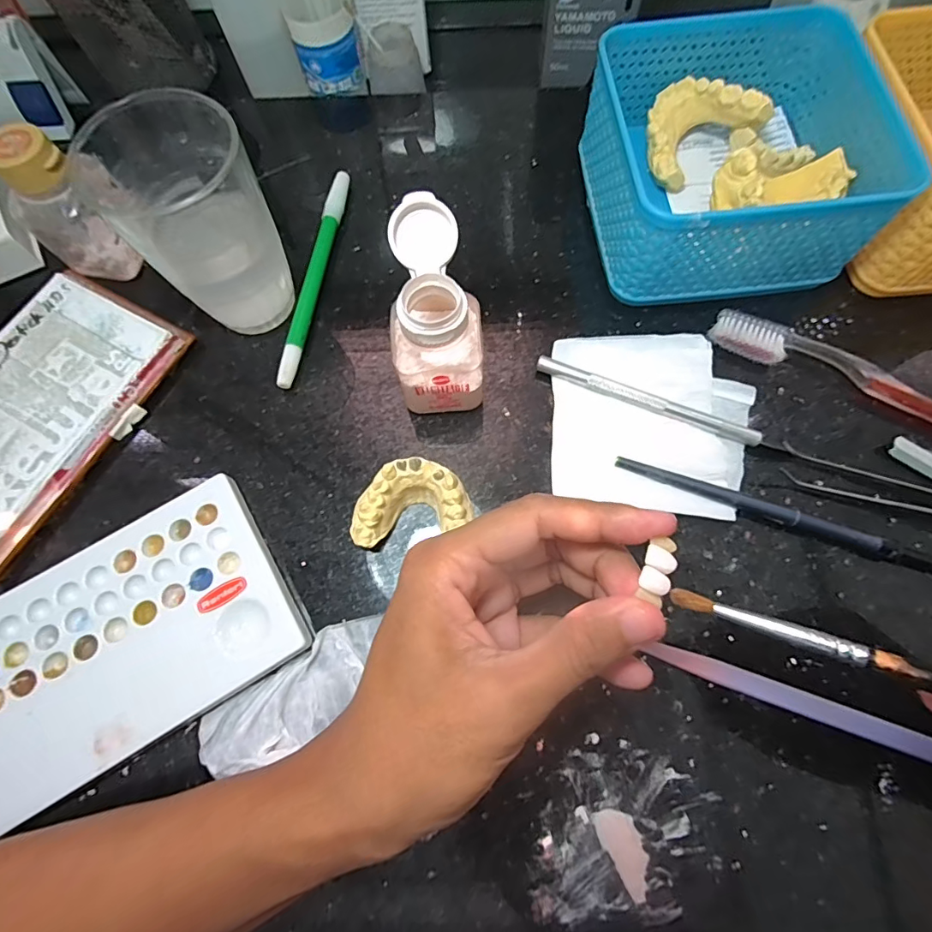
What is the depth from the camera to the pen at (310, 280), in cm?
27.7
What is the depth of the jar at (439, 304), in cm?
22.6
